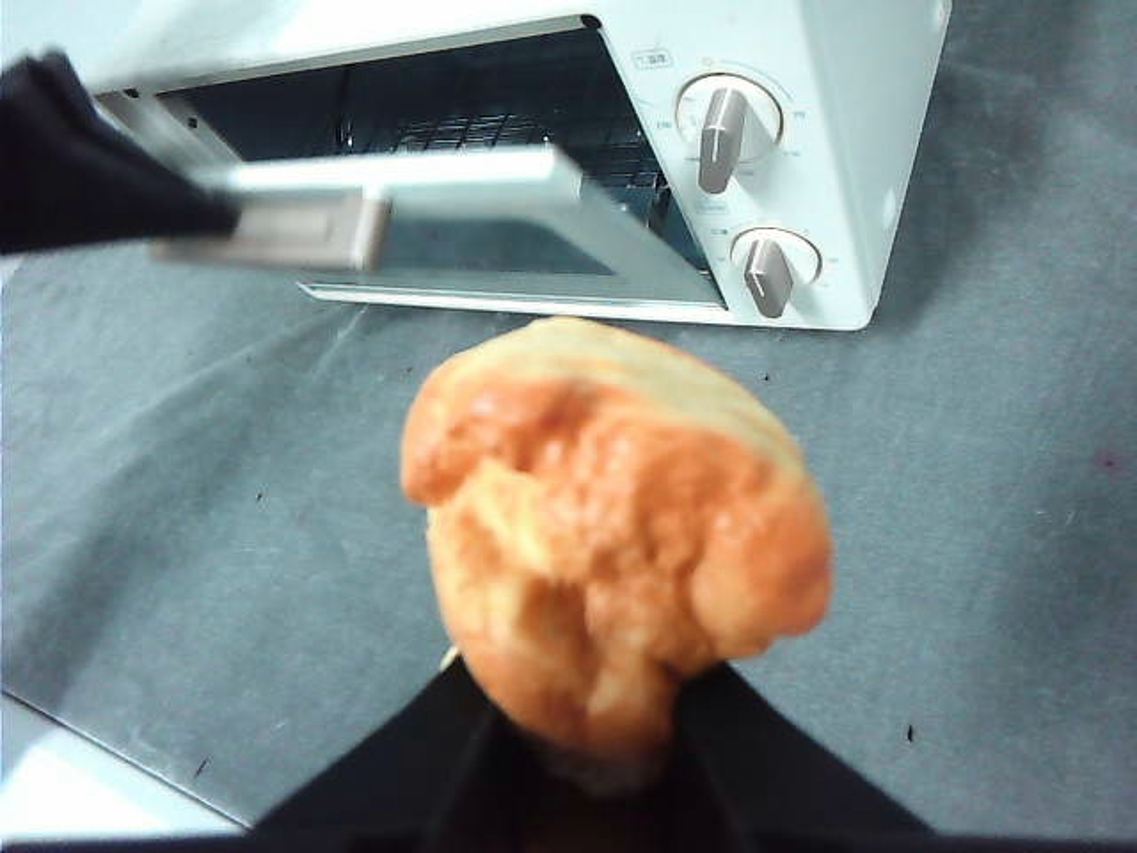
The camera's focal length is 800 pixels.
Measured across, the golden-orange bread at (613, 535) comes to 46 millimeters.
Taking depth into account, the golden-orange bread at (613, 535) and the oven at (853, 107) are 249 millimeters apart.
The golden-orange bread at (613, 535) appears at a camera distance of 79 millimeters.
